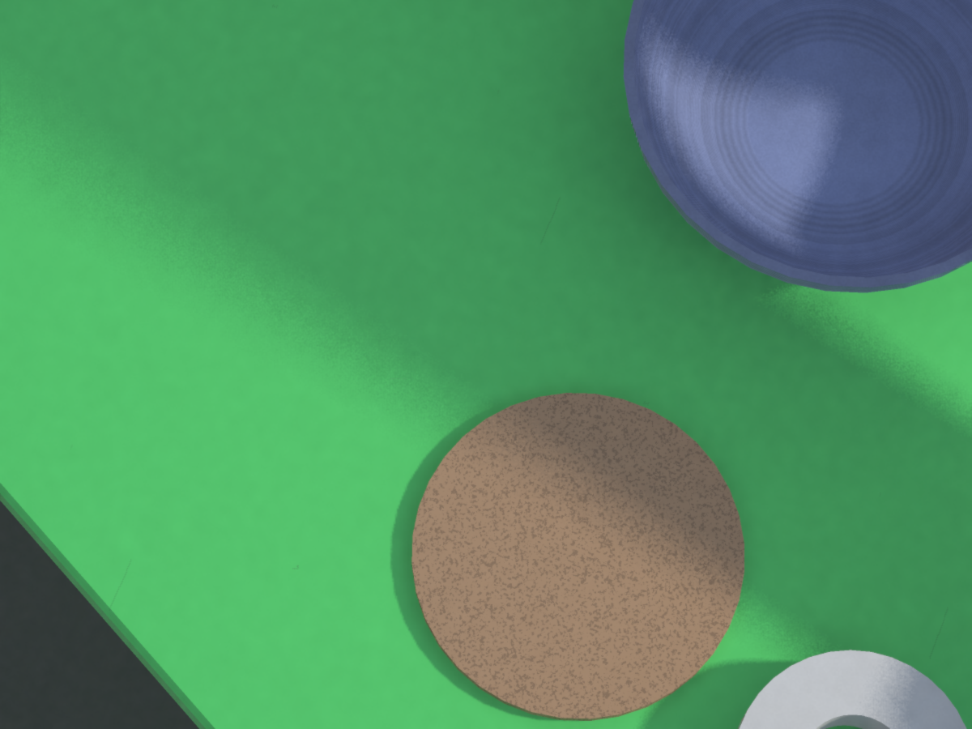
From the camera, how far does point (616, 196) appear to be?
3.113 ft

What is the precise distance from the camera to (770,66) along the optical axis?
0.957 metres

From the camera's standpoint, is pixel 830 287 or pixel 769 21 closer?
pixel 830 287

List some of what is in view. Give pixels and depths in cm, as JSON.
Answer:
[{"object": "coaster", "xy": [577, 556], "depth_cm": 91.3}]

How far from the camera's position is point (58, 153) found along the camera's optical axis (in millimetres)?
949

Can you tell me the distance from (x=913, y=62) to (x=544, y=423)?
16.3 centimetres

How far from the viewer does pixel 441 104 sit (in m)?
0.956

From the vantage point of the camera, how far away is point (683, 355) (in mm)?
935

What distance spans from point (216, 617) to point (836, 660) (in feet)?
0.596

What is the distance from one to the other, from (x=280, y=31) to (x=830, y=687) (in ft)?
0.870

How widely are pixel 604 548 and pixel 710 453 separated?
0.045 metres

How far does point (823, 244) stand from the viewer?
36.87 inches

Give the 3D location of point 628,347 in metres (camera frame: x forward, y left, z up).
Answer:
(0.936, -0.043, 0.005)

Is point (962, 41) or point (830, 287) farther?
point (962, 41)

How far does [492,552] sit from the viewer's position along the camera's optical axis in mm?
913

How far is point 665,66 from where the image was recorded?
93.8 centimetres

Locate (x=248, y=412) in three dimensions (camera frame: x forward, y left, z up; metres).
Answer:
(0.928, 0.071, -0.014)
